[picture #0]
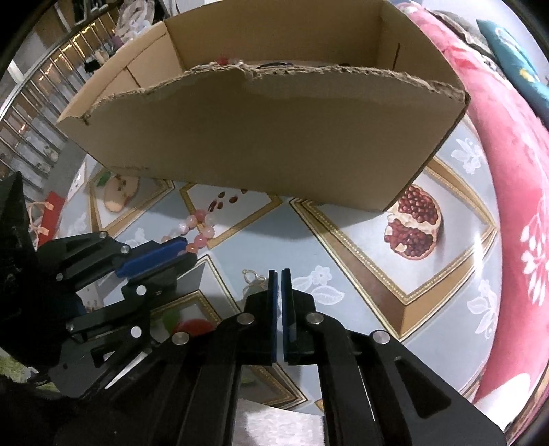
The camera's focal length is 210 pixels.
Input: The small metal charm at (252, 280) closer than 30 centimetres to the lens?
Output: Yes.
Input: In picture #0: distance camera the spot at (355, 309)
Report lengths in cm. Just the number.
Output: 12.8
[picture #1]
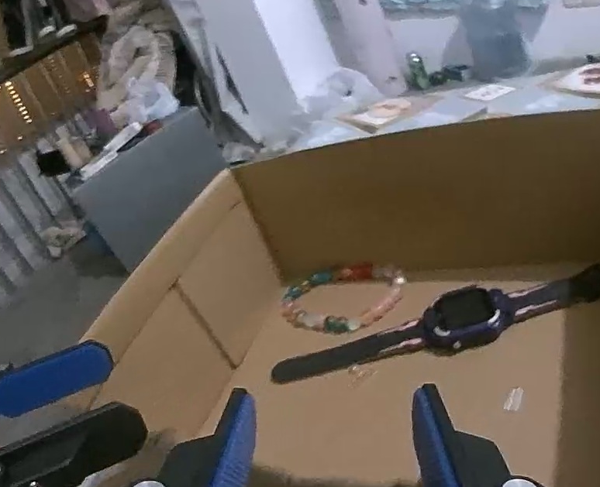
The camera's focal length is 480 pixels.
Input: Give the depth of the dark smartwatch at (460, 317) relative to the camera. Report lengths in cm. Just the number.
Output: 27.6
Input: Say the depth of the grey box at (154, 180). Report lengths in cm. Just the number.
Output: 163.0
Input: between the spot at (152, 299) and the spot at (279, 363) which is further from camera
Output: spot at (279, 363)
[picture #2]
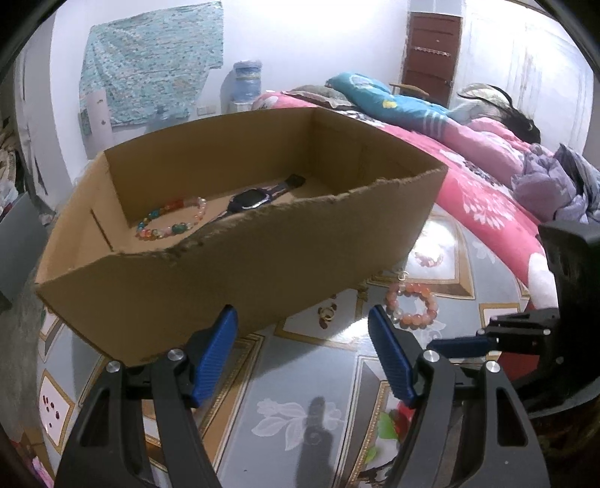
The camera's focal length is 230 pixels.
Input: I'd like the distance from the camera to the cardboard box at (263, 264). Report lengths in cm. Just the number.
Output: 12.0
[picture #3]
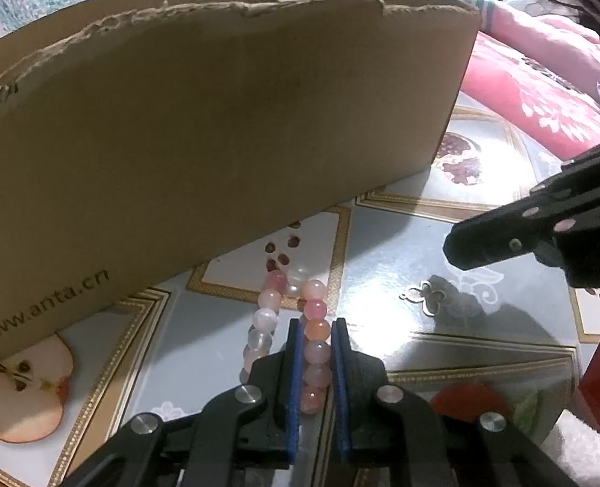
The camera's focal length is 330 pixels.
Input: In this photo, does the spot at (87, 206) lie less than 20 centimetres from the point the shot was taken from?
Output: Yes.
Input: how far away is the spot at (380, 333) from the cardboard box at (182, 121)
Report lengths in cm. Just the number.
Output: 11.0
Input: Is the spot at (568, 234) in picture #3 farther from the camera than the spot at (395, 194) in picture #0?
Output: No.
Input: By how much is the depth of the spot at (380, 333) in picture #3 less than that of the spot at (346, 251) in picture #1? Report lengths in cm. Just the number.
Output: 23.4
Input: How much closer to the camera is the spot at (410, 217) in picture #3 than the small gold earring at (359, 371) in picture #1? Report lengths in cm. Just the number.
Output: 11.6
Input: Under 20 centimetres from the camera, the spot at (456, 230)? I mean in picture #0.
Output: Yes.
